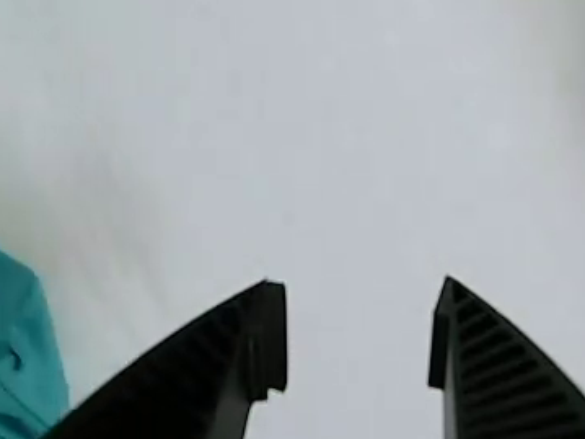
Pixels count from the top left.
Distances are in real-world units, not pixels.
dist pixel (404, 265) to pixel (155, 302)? ~0.098 metres
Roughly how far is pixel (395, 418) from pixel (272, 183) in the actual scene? ~0.100 metres
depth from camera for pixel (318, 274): ~0.281 metres
